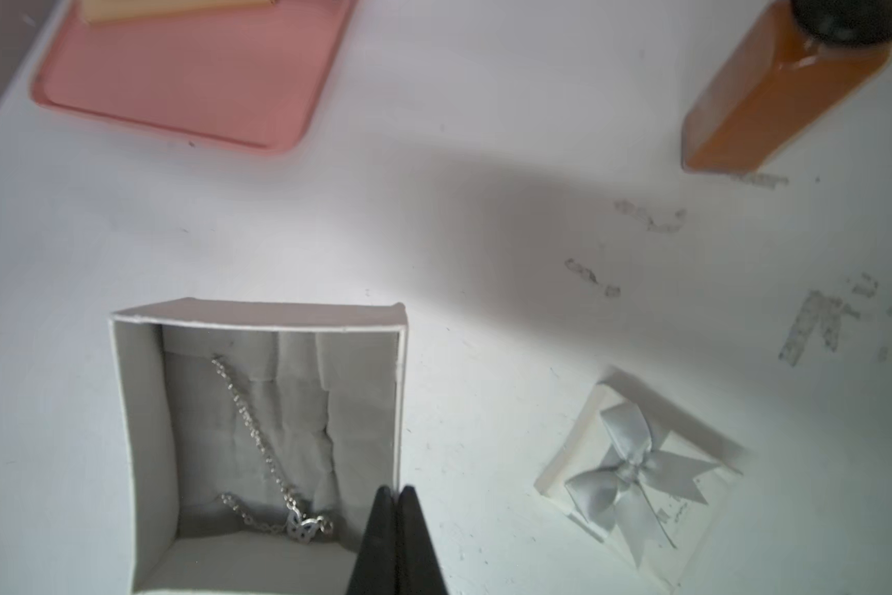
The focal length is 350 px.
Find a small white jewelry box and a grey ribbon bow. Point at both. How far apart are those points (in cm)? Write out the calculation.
Small white jewelry box: at (668, 463), depth ≈ 18.6 cm
Grey ribbon bow: at (606, 491), depth ≈ 18.7 cm
Gap across the image ≈ 3.6 cm
Depth gap = 18.7 − 18.6 = 0.1 cm
Distance = √(gap across the image² + depth gap²) = √(3.6² + 0.1²) = 3.6 cm
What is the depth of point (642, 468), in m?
0.19
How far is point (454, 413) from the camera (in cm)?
23.9
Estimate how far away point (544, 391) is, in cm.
22.9
